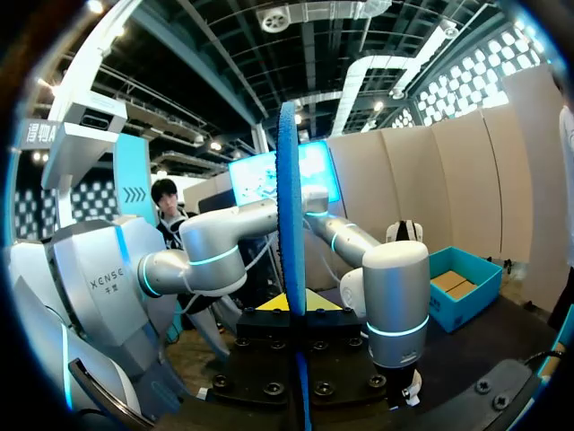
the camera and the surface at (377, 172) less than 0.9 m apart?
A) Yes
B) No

B) No

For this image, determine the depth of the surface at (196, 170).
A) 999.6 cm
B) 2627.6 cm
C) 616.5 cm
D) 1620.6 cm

C) 616.5 cm

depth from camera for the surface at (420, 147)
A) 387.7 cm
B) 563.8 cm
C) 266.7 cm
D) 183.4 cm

D) 183.4 cm

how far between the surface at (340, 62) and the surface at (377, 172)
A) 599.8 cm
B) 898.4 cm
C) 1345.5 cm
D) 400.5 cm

D) 400.5 cm

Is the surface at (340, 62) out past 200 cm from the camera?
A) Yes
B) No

A) Yes

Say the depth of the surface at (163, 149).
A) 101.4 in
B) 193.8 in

B) 193.8 in

